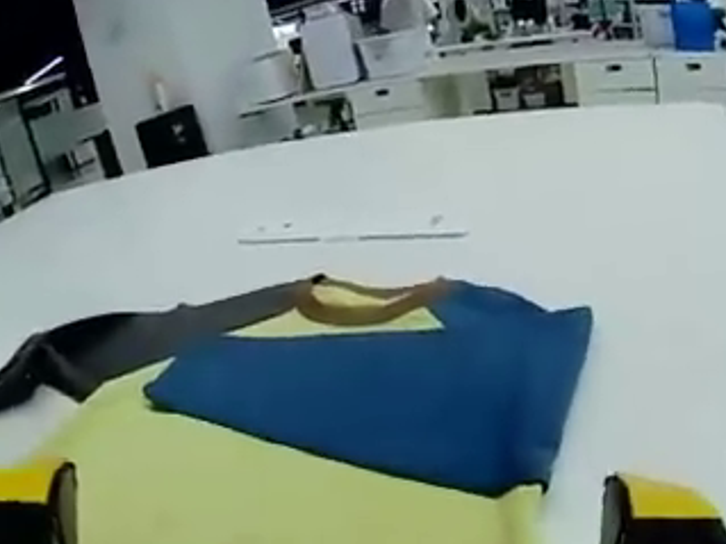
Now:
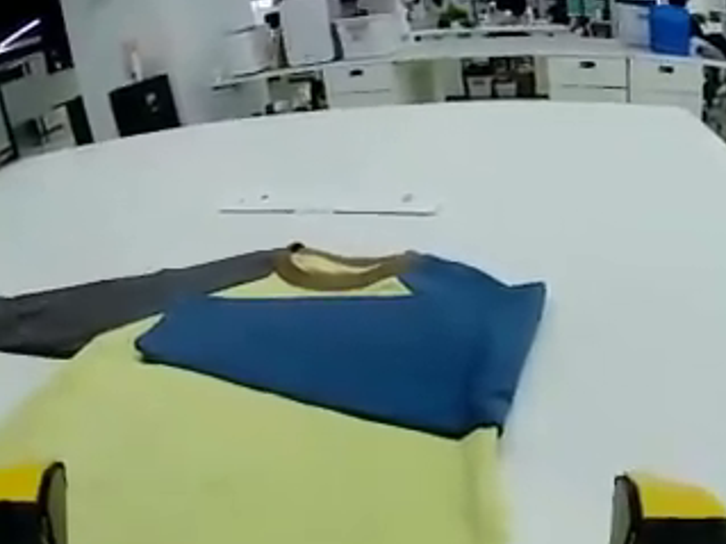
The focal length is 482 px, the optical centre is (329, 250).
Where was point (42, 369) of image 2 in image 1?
[48, 417]
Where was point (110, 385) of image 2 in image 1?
[118, 437]
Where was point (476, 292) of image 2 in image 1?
[514, 321]
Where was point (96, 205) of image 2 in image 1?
[118, 241]
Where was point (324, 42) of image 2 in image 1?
[348, 63]
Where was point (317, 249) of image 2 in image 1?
[341, 280]
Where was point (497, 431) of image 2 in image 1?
[541, 488]
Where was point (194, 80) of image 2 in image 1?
[220, 109]
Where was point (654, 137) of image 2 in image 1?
[688, 137]
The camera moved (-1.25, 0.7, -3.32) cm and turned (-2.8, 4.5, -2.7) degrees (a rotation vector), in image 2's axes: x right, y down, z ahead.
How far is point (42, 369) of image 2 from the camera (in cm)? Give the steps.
Same point in image 1: (48, 417)
Lens distortion: too large to triangulate
Estimated depth ≈ 36.0 cm
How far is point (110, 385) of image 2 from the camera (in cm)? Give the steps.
Same point in image 1: (118, 437)
Lens distortion: too large to triangulate
Estimated depth ≈ 32.0 cm
